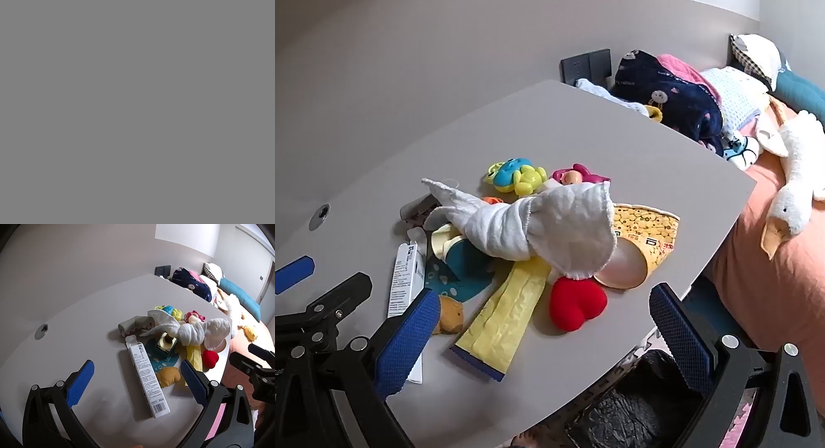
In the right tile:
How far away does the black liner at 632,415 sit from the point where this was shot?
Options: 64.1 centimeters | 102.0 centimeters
64.1 centimeters

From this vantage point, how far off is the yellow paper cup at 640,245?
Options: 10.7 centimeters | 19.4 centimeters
19.4 centimeters

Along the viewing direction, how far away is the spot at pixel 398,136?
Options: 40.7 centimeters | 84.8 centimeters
40.7 centimeters

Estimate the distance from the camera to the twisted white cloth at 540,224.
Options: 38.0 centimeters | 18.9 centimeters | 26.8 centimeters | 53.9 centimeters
18.9 centimeters

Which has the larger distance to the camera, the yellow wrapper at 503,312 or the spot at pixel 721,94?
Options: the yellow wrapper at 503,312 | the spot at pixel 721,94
the spot at pixel 721,94

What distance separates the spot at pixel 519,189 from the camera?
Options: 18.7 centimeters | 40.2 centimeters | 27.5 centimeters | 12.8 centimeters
27.5 centimeters

